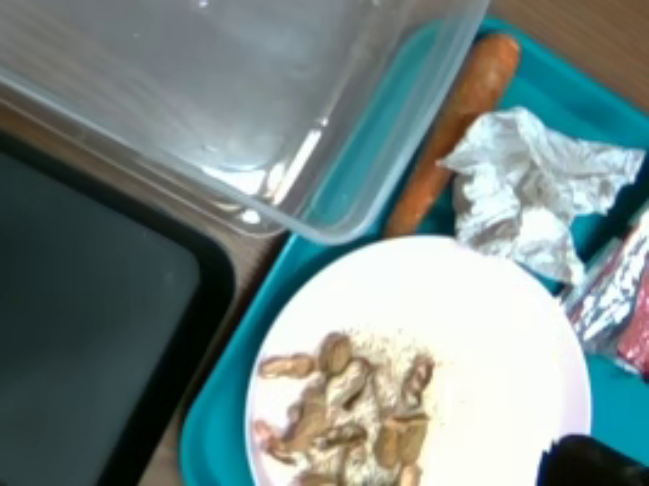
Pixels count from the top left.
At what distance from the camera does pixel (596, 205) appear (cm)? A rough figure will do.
About 43 cm.
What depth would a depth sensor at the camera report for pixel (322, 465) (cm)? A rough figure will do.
About 42 cm from the camera.
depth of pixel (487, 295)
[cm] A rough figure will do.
Somewhere near 44 cm.
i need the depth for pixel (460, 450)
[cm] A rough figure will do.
Estimated at 45 cm.
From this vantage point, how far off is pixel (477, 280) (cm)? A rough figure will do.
It's about 43 cm away.
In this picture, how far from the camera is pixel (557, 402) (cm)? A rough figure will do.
That's 46 cm.
